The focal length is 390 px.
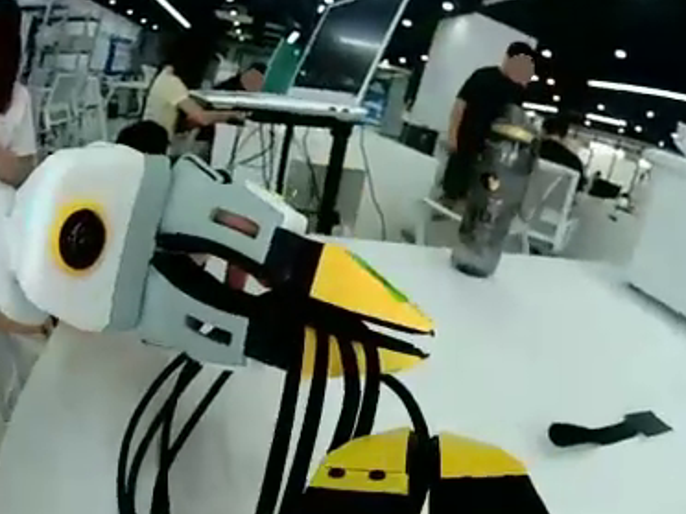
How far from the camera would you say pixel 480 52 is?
4.199m

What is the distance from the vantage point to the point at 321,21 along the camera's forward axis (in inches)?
31.52

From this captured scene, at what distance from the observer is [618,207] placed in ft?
7.061

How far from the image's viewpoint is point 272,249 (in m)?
0.149

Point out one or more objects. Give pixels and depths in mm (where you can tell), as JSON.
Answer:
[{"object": "laptop", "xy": [340, 48], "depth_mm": 679}, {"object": "black Velcro strap", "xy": [607, 435], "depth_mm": 229}, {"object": "dark bottle", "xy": [491, 198], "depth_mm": 487}, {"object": "cable strand", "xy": [312, 413]}]

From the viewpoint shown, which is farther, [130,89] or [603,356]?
[130,89]

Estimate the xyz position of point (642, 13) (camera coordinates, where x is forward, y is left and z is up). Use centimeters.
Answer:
(244.2, -281.1, 248.2)

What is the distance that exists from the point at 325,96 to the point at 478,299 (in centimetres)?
46.0

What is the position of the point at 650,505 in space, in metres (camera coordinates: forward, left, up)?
(0.159, -0.190, -0.174)

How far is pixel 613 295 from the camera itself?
54.7 cm

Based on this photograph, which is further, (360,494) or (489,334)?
(489,334)

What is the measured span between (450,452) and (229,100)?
516 mm

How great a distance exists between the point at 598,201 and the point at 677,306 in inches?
84.74

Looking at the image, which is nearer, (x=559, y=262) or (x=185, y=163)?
(x=185, y=163)

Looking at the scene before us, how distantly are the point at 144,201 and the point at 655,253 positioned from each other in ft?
2.470

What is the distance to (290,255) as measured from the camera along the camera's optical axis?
147 mm

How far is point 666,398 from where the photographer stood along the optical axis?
27.4cm

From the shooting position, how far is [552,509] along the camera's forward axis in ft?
0.565
